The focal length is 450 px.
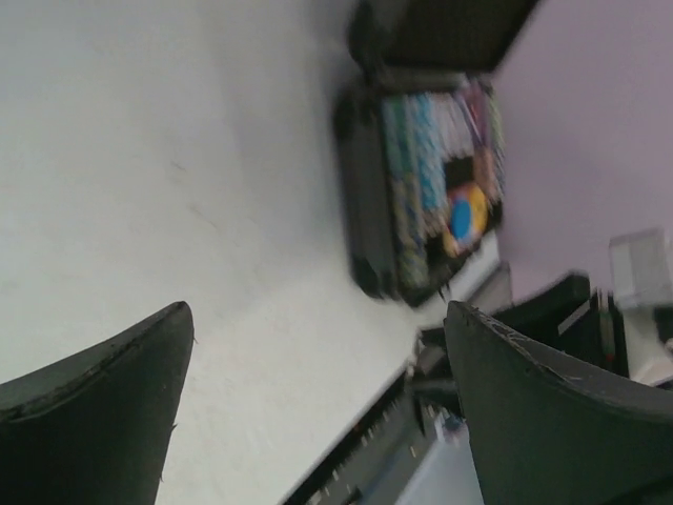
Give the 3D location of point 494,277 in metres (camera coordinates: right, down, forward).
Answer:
(0.287, 0.045, 0.829)

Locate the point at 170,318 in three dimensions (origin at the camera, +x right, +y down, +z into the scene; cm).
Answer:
(-4.6, 1.8, 12.4)

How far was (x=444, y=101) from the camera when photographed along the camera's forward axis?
500 mm

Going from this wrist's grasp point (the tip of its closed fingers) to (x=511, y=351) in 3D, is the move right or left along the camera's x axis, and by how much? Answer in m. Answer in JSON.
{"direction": "right", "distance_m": 0.043}

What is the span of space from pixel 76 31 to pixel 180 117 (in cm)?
7.6

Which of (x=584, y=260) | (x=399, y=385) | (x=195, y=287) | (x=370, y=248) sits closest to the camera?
(x=195, y=287)

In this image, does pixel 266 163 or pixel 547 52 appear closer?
pixel 266 163

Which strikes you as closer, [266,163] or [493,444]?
[493,444]

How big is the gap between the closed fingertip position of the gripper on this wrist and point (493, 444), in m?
0.066

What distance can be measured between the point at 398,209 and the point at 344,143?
0.081 m

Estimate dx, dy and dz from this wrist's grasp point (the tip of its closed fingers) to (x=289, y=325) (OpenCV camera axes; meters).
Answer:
(-0.035, 0.046, 0.247)

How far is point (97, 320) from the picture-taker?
263 millimetres

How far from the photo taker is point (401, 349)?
56.2cm

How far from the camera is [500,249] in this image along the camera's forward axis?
0.885 meters

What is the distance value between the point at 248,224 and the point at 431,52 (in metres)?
0.287

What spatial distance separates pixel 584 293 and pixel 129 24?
1.049ft

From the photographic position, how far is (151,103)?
287mm

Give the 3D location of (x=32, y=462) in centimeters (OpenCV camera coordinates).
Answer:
(-4.5, 3.1, 6.5)

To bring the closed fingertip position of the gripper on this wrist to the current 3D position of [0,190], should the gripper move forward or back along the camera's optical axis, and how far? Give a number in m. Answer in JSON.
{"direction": "forward", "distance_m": 0.073}

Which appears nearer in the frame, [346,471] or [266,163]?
[266,163]

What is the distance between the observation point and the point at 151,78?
287mm

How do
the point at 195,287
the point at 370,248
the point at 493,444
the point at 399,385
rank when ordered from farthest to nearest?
the point at 399,385, the point at 370,248, the point at 195,287, the point at 493,444

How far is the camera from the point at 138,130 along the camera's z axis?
0.921 feet

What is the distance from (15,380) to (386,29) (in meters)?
0.368

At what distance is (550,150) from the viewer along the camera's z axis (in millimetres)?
772

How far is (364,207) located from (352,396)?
0.201 metres

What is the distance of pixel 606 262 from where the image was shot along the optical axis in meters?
0.784
